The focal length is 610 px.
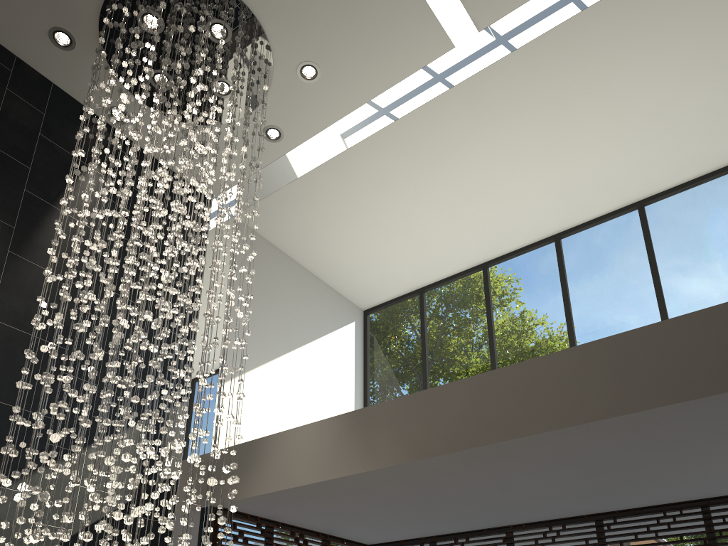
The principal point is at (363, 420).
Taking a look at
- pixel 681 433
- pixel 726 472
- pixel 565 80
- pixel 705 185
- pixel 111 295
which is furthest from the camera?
pixel 705 185

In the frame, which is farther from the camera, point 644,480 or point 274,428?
point 274,428

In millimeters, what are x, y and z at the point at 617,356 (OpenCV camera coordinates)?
(1451, -365, 3508)

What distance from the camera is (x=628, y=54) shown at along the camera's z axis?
4774 mm

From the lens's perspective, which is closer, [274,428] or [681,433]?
[681,433]

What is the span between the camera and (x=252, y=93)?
4720mm

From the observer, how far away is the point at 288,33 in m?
4.61

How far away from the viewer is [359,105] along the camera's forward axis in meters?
5.21

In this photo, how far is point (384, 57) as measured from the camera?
4798 millimetres

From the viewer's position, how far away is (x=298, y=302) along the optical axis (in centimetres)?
705

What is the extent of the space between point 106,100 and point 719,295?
5226 mm

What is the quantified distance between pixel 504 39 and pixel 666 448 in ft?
10.8

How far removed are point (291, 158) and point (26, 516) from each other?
12.6ft

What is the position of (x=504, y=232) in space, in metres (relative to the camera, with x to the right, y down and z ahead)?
(1.54, -2.06, 6.72)

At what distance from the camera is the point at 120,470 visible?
3.22 m

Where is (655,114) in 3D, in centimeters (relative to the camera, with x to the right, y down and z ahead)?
(252, -264, 529)

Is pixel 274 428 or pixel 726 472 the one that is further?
pixel 274 428

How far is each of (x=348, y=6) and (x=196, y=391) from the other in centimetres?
325

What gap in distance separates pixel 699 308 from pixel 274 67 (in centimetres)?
425

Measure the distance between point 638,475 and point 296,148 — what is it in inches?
160

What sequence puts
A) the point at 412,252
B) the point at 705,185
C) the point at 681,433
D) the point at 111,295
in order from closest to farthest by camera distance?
the point at 111,295 → the point at 681,433 → the point at 705,185 → the point at 412,252

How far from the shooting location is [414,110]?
5.25m

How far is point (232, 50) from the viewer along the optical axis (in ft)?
15.5
